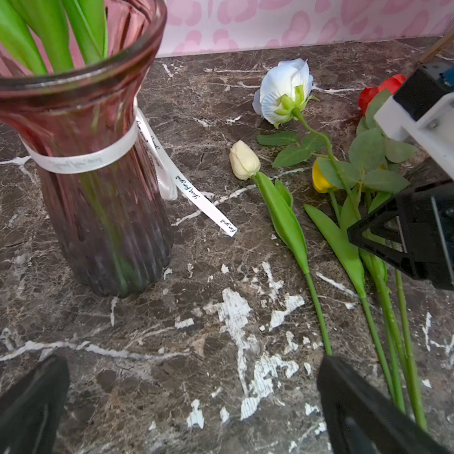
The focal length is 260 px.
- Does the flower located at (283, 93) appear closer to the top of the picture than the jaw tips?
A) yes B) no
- A
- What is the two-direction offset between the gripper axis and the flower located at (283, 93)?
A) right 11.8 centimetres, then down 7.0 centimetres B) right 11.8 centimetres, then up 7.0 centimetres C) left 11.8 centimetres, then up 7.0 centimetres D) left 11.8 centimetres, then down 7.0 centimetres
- B
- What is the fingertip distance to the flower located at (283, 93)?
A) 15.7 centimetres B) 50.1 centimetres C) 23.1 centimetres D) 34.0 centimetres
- D
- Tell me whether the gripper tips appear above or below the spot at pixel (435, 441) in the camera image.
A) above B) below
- A
